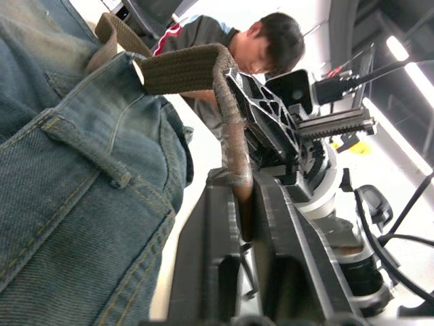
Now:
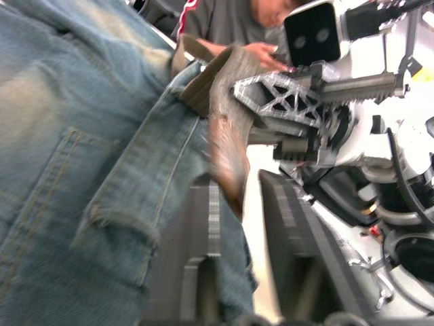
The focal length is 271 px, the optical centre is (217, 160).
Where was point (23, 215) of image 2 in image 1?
out of view
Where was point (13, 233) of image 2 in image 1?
out of view
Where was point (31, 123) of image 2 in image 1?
out of view
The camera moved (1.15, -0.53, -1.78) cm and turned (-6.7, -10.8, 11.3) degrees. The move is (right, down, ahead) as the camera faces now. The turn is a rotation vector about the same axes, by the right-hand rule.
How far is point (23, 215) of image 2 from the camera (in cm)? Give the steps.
Match in image 1: out of view, so can't triangulate
Depth ≈ 13.0 cm
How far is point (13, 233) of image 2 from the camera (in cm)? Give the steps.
Match in image 1: out of view, so can't triangulate
Depth ≈ 12.3 cm
